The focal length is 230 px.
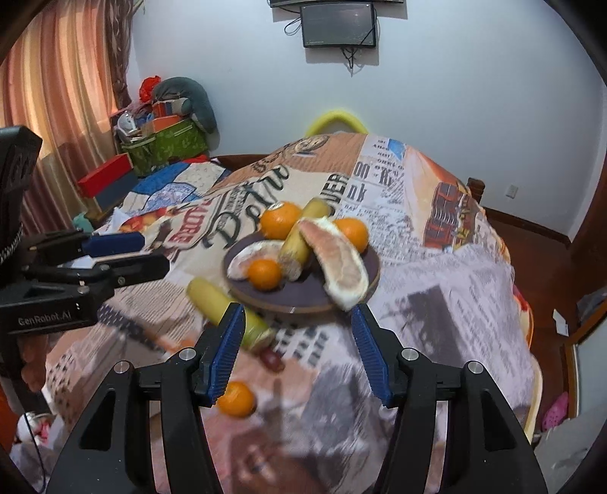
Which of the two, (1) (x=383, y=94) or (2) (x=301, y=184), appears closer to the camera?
(2) (x=301, y=184)

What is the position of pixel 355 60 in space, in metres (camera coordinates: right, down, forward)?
(0.325, -1.052, 0.943)

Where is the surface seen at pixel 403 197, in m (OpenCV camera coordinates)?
(0.214, -0.109, 0.429)

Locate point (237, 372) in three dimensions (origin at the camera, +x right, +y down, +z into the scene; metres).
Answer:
(-0.055, 0.113, 0.195)

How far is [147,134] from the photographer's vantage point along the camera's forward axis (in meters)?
1.182

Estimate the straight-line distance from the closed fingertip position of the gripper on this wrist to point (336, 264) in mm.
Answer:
99

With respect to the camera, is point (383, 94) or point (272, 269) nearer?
point (272, 269)

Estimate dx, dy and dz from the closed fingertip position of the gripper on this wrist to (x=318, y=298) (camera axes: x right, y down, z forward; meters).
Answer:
(0.021, 0.012, 0.109)

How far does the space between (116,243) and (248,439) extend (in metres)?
0.192

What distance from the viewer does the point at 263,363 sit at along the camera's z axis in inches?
7.71

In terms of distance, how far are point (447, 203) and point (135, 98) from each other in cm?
233.1

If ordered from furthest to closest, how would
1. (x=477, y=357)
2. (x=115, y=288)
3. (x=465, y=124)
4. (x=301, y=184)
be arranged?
(x=465, y=124) → (x=301, y=184) → (x=477, y=357) → (x=115, y=288)

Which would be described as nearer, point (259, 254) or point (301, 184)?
point (259, 254)

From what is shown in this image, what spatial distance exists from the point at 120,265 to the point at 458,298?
33.7cm

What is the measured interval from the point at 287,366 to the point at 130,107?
6.934 feet

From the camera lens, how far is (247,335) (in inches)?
7.90

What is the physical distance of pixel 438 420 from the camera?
14.5 cm

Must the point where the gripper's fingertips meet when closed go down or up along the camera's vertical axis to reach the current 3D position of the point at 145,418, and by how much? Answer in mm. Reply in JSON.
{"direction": "down", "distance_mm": 20}

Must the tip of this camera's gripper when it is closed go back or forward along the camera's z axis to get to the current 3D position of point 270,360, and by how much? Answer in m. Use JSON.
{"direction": "forward", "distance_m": 0.064}

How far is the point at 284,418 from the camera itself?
15.9 centimetres

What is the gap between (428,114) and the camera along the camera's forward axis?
1014 mm

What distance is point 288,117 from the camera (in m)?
1.319

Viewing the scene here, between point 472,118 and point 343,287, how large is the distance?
4.732 ft

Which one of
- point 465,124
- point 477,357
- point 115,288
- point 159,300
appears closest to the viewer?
point 115,288

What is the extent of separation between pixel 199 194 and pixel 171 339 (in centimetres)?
76.6

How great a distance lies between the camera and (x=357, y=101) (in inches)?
44.08

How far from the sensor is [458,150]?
107.4 centimetres
